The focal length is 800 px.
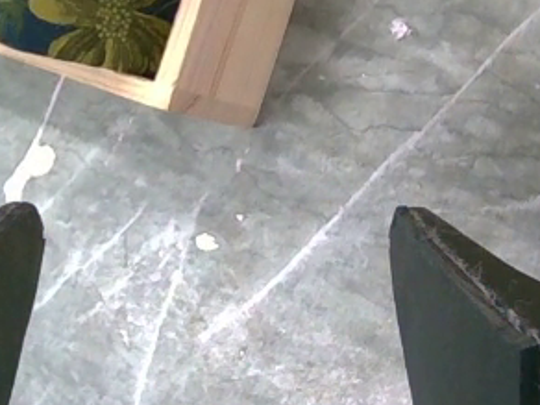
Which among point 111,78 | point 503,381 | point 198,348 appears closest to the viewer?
point 503,381

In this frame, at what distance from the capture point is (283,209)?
0.861 feet

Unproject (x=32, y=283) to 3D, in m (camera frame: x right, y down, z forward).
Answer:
(-0.044, 0.015, 0.147)

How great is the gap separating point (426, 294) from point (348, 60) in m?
0.143

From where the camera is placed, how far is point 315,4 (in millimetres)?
259

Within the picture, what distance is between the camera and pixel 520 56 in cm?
23.2

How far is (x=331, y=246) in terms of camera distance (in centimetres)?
25.6

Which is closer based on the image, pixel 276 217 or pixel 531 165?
pixel 531 165

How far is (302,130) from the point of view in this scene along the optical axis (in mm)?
260

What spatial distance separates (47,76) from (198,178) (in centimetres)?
7.9

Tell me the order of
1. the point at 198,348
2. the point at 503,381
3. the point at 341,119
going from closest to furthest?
the point at 503,381 → the point at 341,119 → the point at 198,348

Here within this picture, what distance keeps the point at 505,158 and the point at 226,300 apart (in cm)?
10.1

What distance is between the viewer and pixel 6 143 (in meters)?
0.314

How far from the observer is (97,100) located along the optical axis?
0.295m

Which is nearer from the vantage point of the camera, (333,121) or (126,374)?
(333,121)

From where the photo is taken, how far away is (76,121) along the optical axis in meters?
0.299

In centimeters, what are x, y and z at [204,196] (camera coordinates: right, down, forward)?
(-2.3, -0.2, 27.5)

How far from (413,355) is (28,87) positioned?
0.223 m

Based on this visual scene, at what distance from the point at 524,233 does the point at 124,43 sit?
0.405 ft

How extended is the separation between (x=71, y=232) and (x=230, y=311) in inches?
2.82

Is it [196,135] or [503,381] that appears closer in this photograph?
[503,381]

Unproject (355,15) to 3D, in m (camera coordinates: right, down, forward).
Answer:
(0.027, -0.060, 0.253)

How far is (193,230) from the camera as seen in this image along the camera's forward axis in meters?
0.277
